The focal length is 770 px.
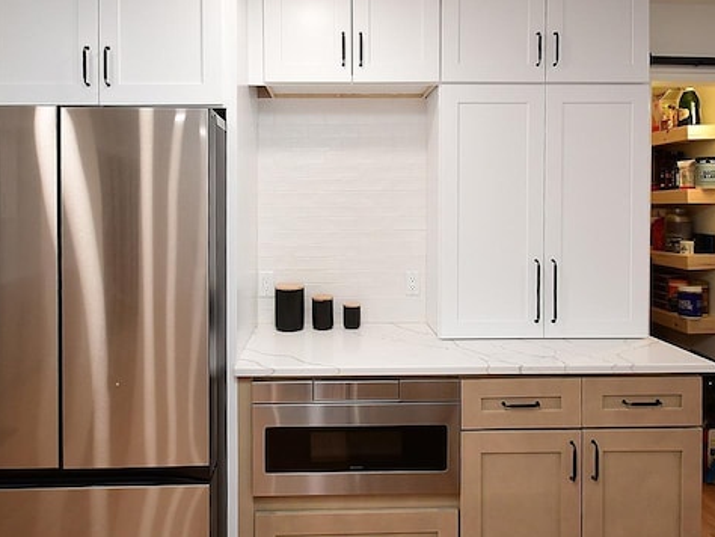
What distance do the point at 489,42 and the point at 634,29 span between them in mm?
582

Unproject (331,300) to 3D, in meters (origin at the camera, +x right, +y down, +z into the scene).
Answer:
(-0.12, 0.14, 3.42)

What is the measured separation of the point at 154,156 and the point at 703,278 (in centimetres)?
353

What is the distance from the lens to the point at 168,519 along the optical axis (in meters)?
2.40

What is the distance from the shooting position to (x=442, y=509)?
276 centimetres

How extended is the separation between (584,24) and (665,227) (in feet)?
6.63

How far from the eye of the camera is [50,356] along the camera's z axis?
7.73ft

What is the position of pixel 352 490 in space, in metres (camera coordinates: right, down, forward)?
(-0.02, 0.79, 2.73)

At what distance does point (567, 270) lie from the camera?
316 centimetres

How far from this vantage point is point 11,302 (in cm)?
235

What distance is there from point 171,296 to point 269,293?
3.71 ft

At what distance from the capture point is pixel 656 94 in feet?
15.7

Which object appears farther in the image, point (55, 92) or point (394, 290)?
point (394, 290)

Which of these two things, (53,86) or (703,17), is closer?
(53,86)

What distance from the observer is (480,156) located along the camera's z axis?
3135 millimetres

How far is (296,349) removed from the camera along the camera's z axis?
300 centimetres

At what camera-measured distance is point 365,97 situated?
3465mm

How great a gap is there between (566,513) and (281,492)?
102cm

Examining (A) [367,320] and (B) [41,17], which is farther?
(A) [367,320]

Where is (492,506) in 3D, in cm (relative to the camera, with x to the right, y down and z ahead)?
(48, 85, 274)

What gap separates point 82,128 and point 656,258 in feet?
11.6
